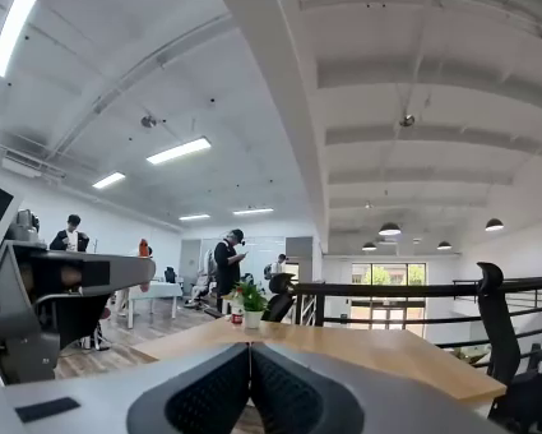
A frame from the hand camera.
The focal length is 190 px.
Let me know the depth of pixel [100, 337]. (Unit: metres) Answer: 1.56 metres.
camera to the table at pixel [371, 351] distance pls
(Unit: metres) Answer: 0.65 metres.
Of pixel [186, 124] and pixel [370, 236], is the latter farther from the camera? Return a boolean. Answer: True
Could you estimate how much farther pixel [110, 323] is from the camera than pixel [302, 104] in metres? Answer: 1.12 metres.
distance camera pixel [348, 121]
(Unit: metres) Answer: 3.44 metres.
